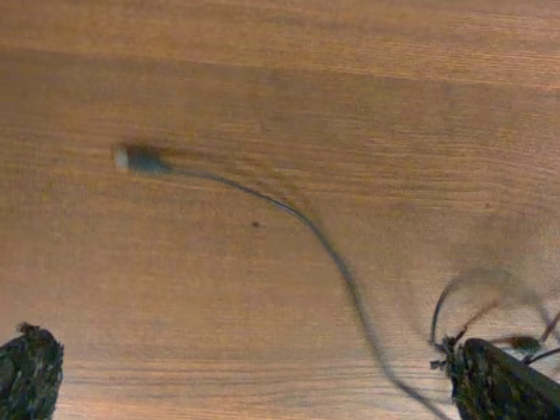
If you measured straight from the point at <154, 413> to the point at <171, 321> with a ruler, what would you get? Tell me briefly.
roughly 3.0 inches
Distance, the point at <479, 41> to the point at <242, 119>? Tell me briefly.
Just about 8.3 inches.
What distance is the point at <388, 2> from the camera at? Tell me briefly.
Roughly 14.9 inches.
